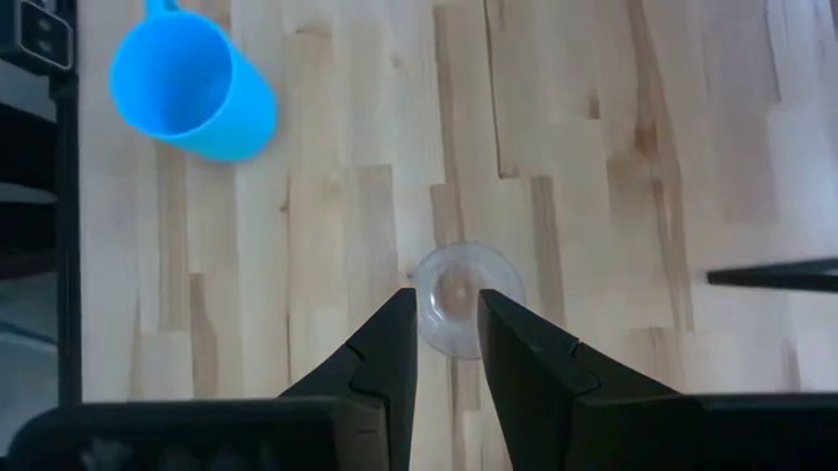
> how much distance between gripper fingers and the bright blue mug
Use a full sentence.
The separation between the fingertips and the bright blue mug measures 33.2 cm.
